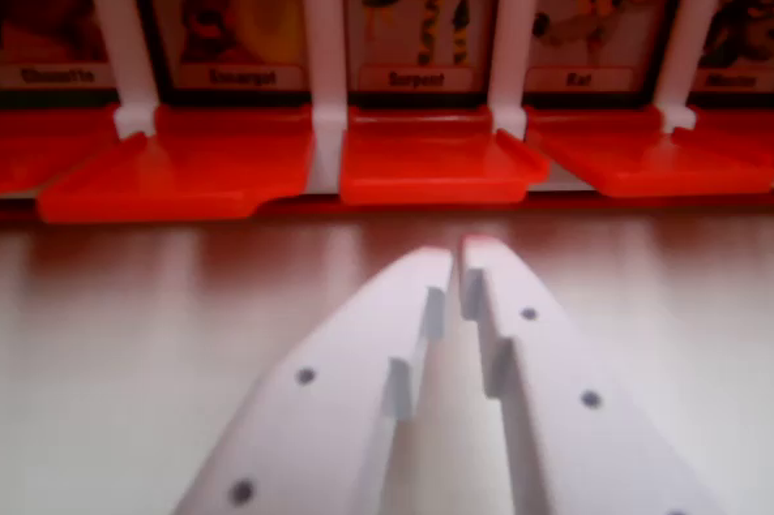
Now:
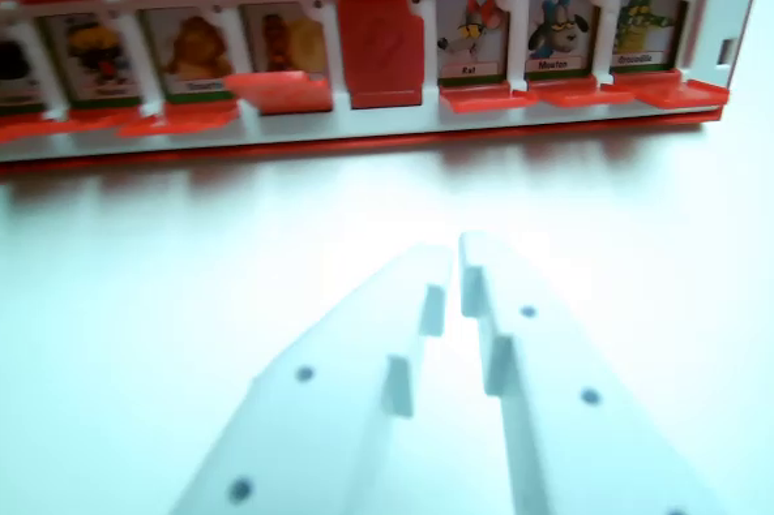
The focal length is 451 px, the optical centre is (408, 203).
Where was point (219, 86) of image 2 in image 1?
[86, 79]
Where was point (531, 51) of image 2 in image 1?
[700, 52]
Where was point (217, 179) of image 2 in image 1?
[85, 254]
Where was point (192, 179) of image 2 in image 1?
[34, 253]
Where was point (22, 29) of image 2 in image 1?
out of view
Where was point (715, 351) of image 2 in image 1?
out of view
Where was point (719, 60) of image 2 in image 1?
out of view
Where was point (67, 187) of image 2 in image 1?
out of view
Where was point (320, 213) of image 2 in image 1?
[278, 333]
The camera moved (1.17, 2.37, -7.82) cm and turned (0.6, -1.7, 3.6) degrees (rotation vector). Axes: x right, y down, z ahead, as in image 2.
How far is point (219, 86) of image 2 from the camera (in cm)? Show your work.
In image 1: (86, 79)
Lens distortion: small
Without the rotation = (86, 79) rotated by (-0.6, 1.7, -3.6) degrees = (100, 106)
Disparity in x = 100 - 219 = -119 px
Pixels from centre = 100 - 408 = -308 px
Depth = (focal length × move right - pixels from centre × move ahead) / disparity = (451 × 1.17 - (-308) × (-7.82)) / (-119) = (527.67 - 2408.56) / (-119) = -1880.89 / (-119) = 15.8 cm
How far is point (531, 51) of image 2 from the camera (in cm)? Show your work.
In image 1: (700, 52)
Lens distortion: small
Without the rotation = (700, 52) rotated by (-0.6, 1.7, -3.6) degrees = (708, 36)
Disparity in x = 708 - 531 = 177 px
Pixels from centre = 708 - 408 = 300 px
Depth = (focal length × move right - pixels from centre × move ahead) / disparity = (451 × 1.17 - 300 × (-7.82)) / 177 = (527.67 - (-2346)) / 177 = 2873.67 / 177 = 16.2 cm
